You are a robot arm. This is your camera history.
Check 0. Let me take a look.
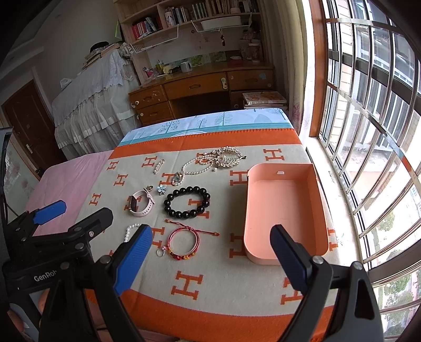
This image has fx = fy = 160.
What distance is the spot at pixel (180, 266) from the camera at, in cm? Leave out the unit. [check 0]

24.2

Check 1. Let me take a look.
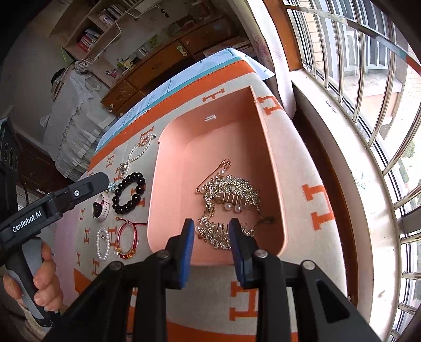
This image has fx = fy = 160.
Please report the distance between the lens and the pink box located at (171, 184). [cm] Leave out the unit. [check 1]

19.5

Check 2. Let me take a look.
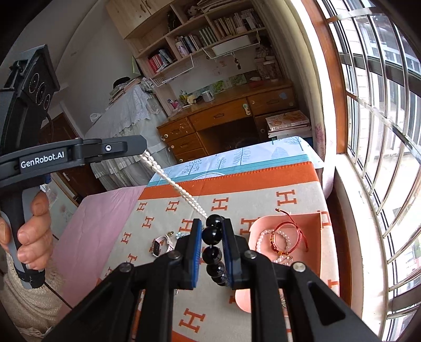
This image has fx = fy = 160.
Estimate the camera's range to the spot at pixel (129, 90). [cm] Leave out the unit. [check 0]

119.4

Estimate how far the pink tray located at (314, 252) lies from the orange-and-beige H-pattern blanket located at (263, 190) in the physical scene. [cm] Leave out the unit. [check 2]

21.0

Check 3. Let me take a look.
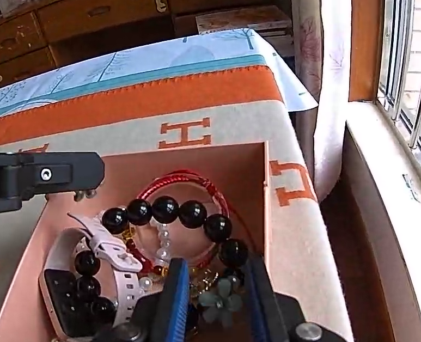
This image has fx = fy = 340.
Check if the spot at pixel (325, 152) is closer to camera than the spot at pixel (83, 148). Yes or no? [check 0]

Yes

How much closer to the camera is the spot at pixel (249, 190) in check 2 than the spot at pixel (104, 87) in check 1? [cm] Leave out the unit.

68.8

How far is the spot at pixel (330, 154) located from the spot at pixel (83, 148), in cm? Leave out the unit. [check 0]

233.8

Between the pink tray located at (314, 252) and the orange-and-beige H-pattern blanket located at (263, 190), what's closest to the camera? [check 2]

pink tray

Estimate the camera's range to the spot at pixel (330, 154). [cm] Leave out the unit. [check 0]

74.6

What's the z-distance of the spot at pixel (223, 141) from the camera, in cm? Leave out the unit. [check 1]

20.3

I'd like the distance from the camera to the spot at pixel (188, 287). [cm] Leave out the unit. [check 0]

21.7

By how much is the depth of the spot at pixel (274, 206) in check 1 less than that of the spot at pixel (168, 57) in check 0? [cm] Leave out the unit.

110.9

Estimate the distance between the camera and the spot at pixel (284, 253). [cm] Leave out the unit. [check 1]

12.1

